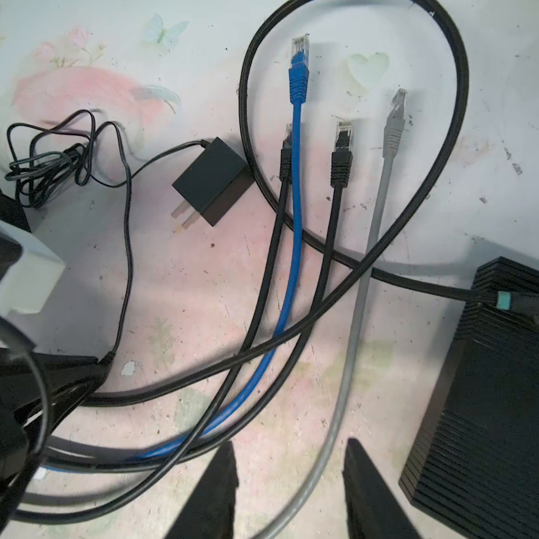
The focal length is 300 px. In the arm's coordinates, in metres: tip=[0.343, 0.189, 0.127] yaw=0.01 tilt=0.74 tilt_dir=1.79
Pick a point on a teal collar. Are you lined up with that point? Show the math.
Teal collar: at (504, 301)
Going straight down, the gripper lands at: (314, 407)
Offset right in the image ≈ 0.108 m
Offset up in the image ≈ 0.057 m
Image right, in the arm's axes = (cos(yaw), sin(yaw)) = (cos(0.01), sin(0.01)) = (1.000, 0.010)
Image up, in the arm's axes = (-sin(yaw), cos(yaw)) = (-0.010, 1.000)
Move = offset right × image right + offset up × image up = 0.108 × (1.000, 0.010) + 0.057 × (-0.010, 1.000) = (0.107, 0.058) m
Goal = tip + move = (0.343, 0.189) + (0.107, 0.058) = (0.450, 0.247) m
Length of the move = √(0.107² + 0.058²) = 0.122 m
Lined up (within 0.02 m)? 0.122 ≥ 0.02, so no
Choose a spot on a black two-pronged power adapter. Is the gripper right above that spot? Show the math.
Black two-pronged power adapter: at (213, 182)
Going straight down, the gripper lands at: (314, 407)
Offset right in the image ≈ -0.066 m
Offset up in the image ≈ 0.145 m
Image right, in the arm's axes = (cos(yaw), sin(yaw)) = (cos(0.01), sin(0.01)) = (1.000, 0.010)
Image up, in the arm's axes = (-sin(yaw), cos(yaw)) = (-0.010, 1.000)
Move = offset right × image right + offset up × image up = -0.066 × (1.000, 0.010) + 0.145 × (-0.010, 1.000) = (-0.067, 0.144) m
Goal = tip + move = (0.343, 0.189) + (-0.067, 0.144) = (0.276, 0.333) m
Length of the move = √((-0.067)² + 0.144²) = 0.159 m
Lined up (within 0.02 m)? 0.159 ≥ 0.02, so no
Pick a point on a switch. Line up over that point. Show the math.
Switch: at (514, 396)
Going straight down, the gripper lands at: (314, 407)
Offset right in the image ≈ 0.111 m
Offset up in the image ≈ 0.010 m
Image right, in the arm's axes = (cos(yaw), sin(yaw)) = (cos(0.01), sin(0.01)) = (1.000, 0.010)
Image up, in the arm's axes = (-sin(yaw), cos(yaw)) = (-0.010, 1.000)
Move = offset right × image right + offset up × image up = 0.111 × (1.000, 0.010) + 0.010 × (-0.010, 1.000) = (0.111, 0.011) m
Goal = tip + move = (0.343, 0.189) + (0.111, 0.011) = (0.454, 0.200) m
Length of the move = √(0.111² + 0.011²) = 0.112 m
Lined up already (within 0.02 m)? 0.112 ≥ 0.02, so no
